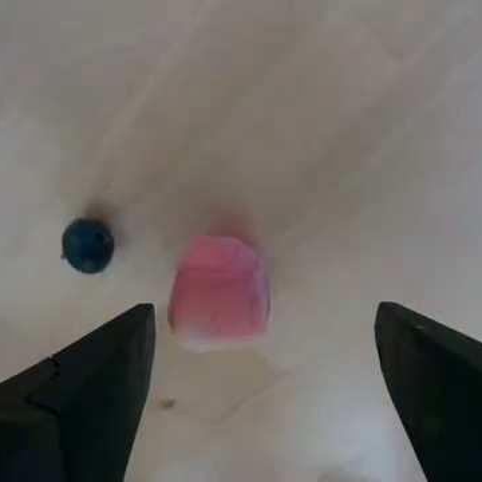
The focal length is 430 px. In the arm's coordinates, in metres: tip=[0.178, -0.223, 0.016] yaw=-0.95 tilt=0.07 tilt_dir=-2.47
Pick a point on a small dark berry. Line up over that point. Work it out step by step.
Small dark berry: pixel (89, 247)
Going straight down, the gripper lands at: (253, 313)
Offset right in the image ≈ -0.044 m
Offset up in the image ≈ 0.014 m
Image right, in the arm's axes = (cos(yaw), sin(yaw)) = (cos(-0.95), sin(-0.95)) = (0.582, -0.813)
Image up, in the arm's axes = (-sin(yaw), cos(yaw)) = (0.813, 0.582)
Move = offset right × image right + offset up × image up = -0.044 × (0.582, -0.813) + 0.014 × (0.813, 0.582) = (-0.014, 0.044) m
New position = tip + move = (0.178, -0.223) + (-0.014, 0.044) = (0.164, -0.179) m
Distance to move = √((-0.014)² + 0.044²) = 0.046 m
Lined up already (within 0.02 m)? 0.046 ≥ 0.02, so no
